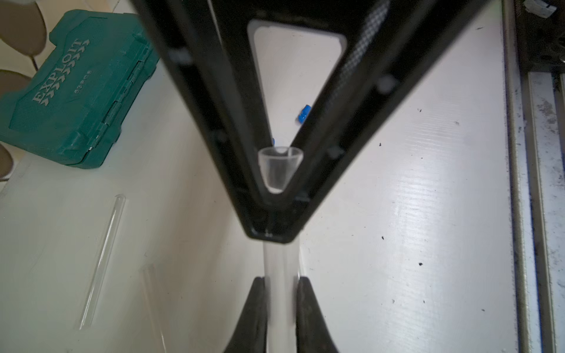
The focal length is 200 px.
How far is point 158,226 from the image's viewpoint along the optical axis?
0.849 feet

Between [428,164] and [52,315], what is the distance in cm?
49.0

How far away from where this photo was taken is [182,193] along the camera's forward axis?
267 millimetres

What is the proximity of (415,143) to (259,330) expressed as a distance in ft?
0.826

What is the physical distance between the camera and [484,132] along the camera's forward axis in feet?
0.742

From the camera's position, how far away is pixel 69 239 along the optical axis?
0.276m

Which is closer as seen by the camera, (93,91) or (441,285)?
(441,285)

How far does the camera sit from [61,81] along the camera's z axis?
29.7cm

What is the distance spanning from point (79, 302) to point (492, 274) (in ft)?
1.516

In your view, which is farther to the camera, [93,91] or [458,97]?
[93,91]

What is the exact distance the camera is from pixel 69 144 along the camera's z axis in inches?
10.28

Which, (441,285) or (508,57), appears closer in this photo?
(441,285)

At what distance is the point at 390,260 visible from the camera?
204mm

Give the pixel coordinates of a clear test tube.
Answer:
[280, 262]

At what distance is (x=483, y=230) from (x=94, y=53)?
21.69 inches

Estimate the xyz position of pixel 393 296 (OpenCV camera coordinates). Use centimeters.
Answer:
(11.0, 11.1, 19.5)

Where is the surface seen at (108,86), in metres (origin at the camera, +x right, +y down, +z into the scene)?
(-0.255, -0.123, 0.289)

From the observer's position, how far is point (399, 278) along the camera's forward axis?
0.198m
